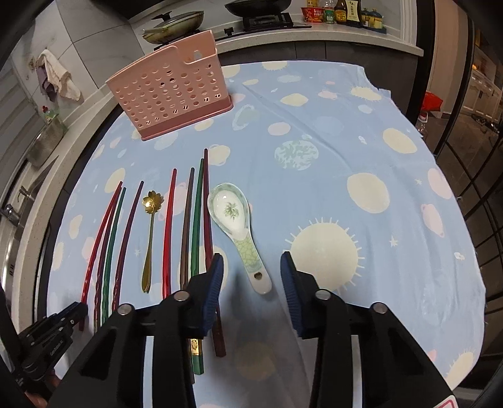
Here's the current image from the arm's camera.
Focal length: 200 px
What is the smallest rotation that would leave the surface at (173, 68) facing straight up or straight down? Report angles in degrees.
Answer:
Approximately 87°
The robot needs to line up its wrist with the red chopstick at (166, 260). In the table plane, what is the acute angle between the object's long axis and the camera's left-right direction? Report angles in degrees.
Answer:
Approximately 82°
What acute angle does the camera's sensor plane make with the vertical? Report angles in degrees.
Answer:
Approximately 56°
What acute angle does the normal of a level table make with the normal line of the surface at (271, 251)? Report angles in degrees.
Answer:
Approximately 0°
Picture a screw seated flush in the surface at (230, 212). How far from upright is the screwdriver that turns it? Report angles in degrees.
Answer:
Approximately 7°
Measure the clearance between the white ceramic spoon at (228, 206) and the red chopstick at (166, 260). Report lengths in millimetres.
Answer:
Approximately 48 mm
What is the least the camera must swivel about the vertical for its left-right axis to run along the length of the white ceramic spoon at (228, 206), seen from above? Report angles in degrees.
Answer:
Approximately 67°
